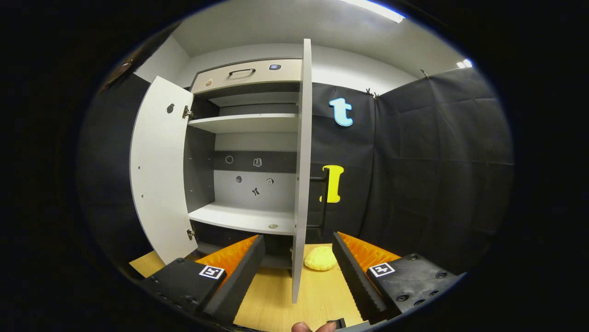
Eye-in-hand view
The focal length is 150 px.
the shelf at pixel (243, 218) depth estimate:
23.1 in
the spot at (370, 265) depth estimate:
2.8 in
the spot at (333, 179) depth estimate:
42.1 in
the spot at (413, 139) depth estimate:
28.1 in
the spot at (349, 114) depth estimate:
41.6 in
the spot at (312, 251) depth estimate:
26.2 in
